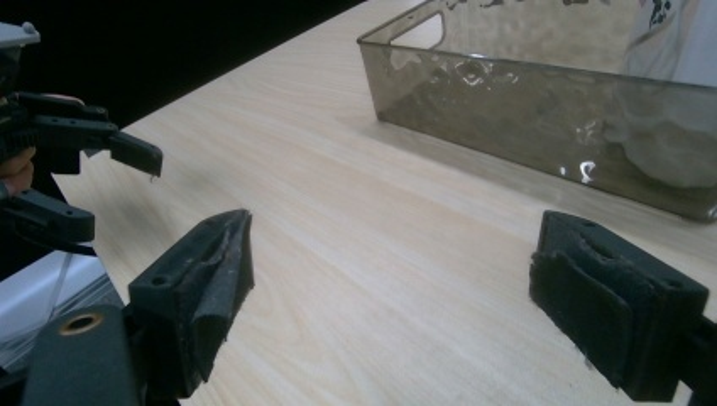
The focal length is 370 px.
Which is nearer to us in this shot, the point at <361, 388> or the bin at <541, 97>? point at <361, 388>
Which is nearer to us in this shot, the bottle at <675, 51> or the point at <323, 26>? bottle at <675, 51>
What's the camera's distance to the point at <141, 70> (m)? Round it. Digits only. 1.07
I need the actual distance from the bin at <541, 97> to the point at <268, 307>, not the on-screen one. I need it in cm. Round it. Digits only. 20
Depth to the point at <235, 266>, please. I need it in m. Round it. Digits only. 0.08
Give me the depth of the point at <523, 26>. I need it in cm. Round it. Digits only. 35
